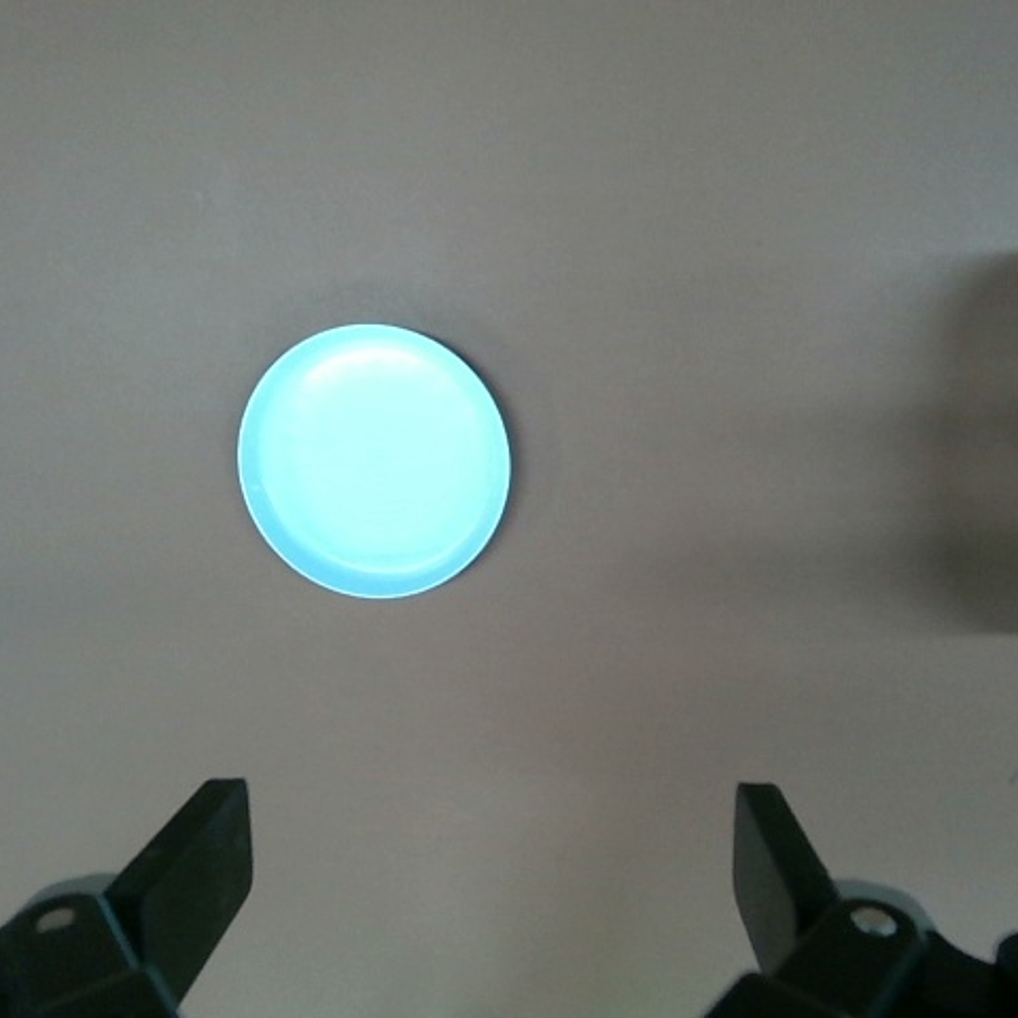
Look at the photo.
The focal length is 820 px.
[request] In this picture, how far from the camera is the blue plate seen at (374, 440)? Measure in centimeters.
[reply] 55.8 cm, roughly.
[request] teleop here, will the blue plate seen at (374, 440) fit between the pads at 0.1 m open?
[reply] No.
